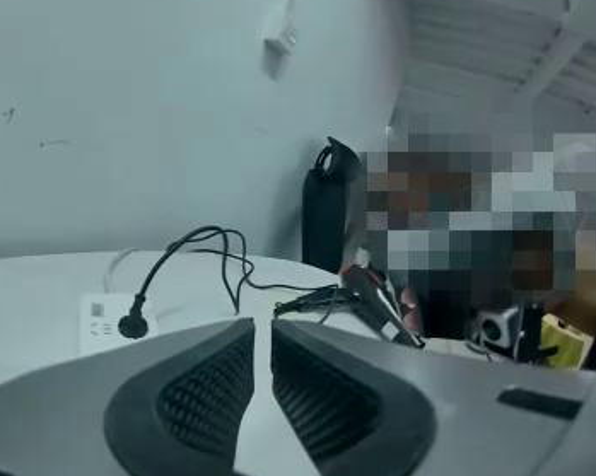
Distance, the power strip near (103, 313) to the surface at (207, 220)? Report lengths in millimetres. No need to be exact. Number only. 435
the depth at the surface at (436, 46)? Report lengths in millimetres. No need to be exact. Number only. 2017
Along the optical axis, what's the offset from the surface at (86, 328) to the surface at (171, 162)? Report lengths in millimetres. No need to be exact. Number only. 254
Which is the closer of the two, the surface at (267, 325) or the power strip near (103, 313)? power strip near (103, 313)
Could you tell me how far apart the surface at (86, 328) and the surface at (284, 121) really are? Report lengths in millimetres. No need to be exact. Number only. 771
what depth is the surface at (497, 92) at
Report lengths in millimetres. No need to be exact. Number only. 2298
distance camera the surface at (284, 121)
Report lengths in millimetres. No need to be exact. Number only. 794
